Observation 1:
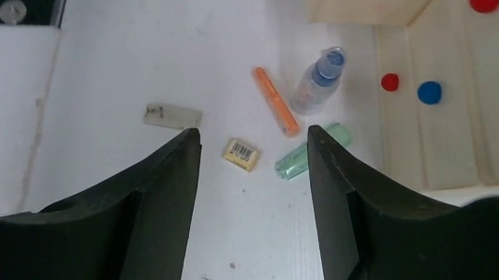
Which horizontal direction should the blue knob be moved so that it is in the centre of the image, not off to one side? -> left
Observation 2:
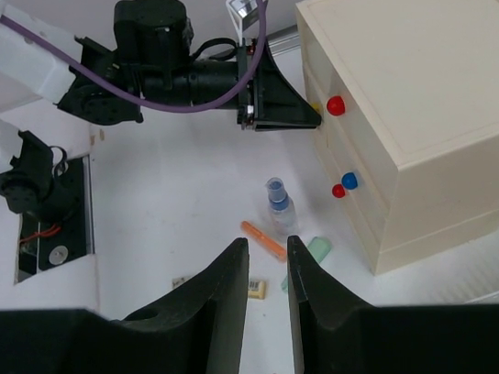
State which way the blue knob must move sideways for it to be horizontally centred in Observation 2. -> left
